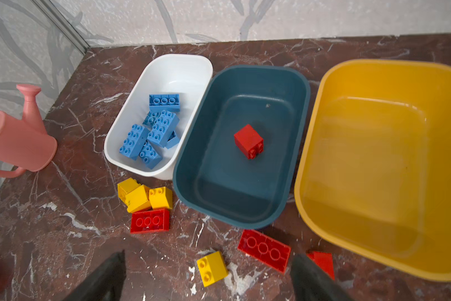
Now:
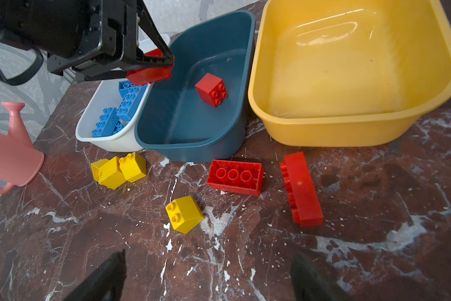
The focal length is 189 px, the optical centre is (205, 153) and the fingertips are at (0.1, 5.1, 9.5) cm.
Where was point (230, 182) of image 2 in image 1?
[258, 255]
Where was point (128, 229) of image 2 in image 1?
[153, 260]
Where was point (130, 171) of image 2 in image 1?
[159, 204]
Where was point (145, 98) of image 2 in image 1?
[184, 142]
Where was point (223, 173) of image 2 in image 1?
[254, 244]
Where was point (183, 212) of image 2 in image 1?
[214, 271]
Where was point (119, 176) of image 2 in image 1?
[146, 205]
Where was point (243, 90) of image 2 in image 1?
[291, 183]
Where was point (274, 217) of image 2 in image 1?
[292, 294]
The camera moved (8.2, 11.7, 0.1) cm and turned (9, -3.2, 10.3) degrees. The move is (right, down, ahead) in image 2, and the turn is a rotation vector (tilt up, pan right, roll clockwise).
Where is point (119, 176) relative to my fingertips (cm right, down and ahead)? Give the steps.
Same point in image 1: (146, 205)
Lens distortion: small
Without the rotation = (146, 205) rotated by (-9, 3.2, -10.3) degrees = (167, 247)
Shift in y = 247 - 176 = 71 px
Pixels from centre = 247 - 153 = 94 px
Depth = (focal length * move down - pixels from centre * move ahead) / shift = (189 * 11.7 - 94 * 0.1) / 71 = (2211.3 - 9.4) / 71 = 2201.9 / 71 = 31.0 cm
Right of the camera ≈ -14.2 cm
Down from the camera ≈ 3.6 cm
Offset = (right, down, depth) - fingertips = (-14.2, 3.6, 31.0) - (0.1, 5.1, 9.5) = (-14.3, -1.5, 21.5) cm
Would the fingertips close on that exact spot? no
